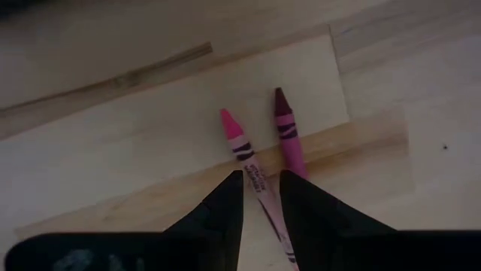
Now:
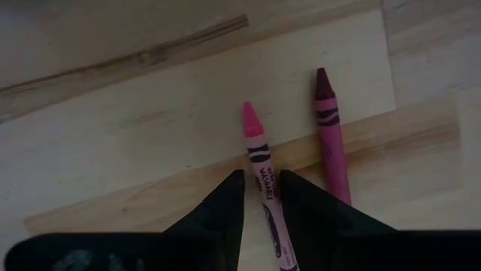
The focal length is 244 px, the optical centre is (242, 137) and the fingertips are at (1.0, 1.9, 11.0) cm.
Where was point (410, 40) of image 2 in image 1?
[356, 61]
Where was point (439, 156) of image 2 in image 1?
[390, 162]
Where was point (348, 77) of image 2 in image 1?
[302, 96]
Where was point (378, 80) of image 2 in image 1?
[329, 98]
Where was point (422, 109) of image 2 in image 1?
[371, 121]
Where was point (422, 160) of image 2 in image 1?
[375, 166]
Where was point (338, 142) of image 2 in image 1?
[298, 153]
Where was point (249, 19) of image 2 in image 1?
[212, 46]
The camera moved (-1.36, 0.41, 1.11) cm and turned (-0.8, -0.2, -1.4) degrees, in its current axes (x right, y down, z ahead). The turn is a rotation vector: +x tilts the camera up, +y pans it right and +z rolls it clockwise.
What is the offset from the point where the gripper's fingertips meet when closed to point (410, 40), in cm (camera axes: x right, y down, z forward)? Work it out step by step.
Match in image 1: (356, 61)
Lens distortion: small
With the camera's turn undone = (356, 61) rotated by (0.8, 0.2, 1.4) degrees = (359, 60)
Disparity in x = 359 - 410 = -51 px
Pixels from centre = 359 - 242 = 117 px
Depth = (focal length × move right - pixels from centre × move ahead) / disparity = (244 × (-1.36) - 117 × 1.11) / (-51) = (-331.84 - 129.87) / (-51) = -461.71 / (-51) = 9.1 cm
Right of the camera = (x - centre x) × depth / focal length = (410 - 242) × 9.1 / 244 = 6.3 cm
Down from the camera = (y - centre y) × depth / focal length = (40 - 137) × 9.1 / 244 = -3.6 cm
Offset = (right, down, depth) - fingertips = (6.3, -3.6, 9.1) - (1.0, 1.9, 11.0) = (5.3, -5.5, -1.9) cm
Between the fingers? no
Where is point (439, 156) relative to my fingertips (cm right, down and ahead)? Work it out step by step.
Match in image 1: (390, 162)
Lens distortion: small
With the camera's turn undone = (390, 162) rotated by (0.8, 0.2, 1.4) degrees = (390, 162)
Disparity in x = 390 - 439 = -49 px
Pixels from centre = 390 - 242 = 148 px
Depth = (focal length × move right - pixels from centre × move ahead) / disparity = (244 × (-1.36) - 148 × 1.11) / (-49) = (-331.84 - 164.28) / (-49) = -496.12 / (-49) = 10.1 cm
Right of the camera = (x - centre x) × depth / focal length = (439 - 242) × 10.1 / 244 = 8.2 cm
Down from the camera = (y - centre y) × depth / focal length = (156 - 137) × 10.1 / 244 = 0.8 cm
Offset = (right, down, depth) - fingertips = (8.2, 0.8, 10.1) - (1.0, 1.9, 11.0) = (7.2, -1.1, -0.9) cm
Between the fingers? no
